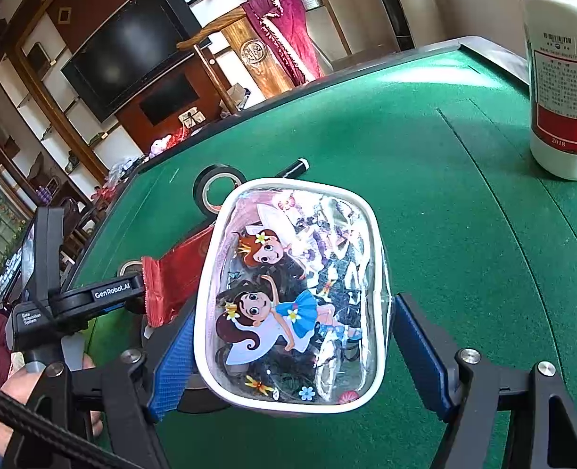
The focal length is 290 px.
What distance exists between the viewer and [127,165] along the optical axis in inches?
90.84

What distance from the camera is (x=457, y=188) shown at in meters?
0.207

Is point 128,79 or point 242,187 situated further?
point 128,79

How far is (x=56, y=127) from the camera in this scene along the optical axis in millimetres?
1933

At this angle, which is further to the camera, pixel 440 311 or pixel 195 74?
pixel 195 74

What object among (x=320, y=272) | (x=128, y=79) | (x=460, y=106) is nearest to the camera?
(x=320, y=272)

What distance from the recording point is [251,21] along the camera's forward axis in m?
0.842

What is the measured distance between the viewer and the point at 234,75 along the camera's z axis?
1868 millimetres

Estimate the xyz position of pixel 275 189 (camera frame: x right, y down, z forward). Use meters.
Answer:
(-0.006, -0.020, 0.129)

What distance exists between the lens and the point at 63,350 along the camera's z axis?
0.156 metres

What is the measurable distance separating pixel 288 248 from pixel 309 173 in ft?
0.709

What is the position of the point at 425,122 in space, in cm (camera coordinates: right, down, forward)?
(15.2, -12.4, 28.0)

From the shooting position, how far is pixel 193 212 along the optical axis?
15.10 inches

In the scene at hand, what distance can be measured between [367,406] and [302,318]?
89 millimetres

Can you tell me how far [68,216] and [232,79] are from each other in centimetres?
148.3

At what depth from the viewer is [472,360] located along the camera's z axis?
66 millimetres

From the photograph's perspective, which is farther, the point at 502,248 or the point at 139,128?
the point at 139,128

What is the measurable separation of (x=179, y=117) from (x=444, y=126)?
2.243 m

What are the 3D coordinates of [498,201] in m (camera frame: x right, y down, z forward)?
(0.161, -0.024, 0.179)

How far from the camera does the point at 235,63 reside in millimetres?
1804

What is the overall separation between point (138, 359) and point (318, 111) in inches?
16.59

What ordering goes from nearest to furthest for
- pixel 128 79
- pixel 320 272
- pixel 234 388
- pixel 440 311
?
pixel 234 388, pixel 320 272, pixel 440 311, pixel 128 79

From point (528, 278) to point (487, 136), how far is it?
0.159 meters
